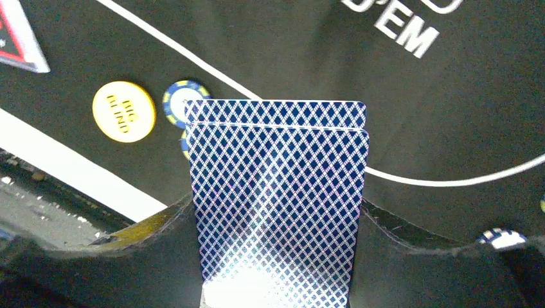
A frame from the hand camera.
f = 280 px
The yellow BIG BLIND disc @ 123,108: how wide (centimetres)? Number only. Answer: 5.4
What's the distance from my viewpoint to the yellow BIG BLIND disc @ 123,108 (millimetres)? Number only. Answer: 227
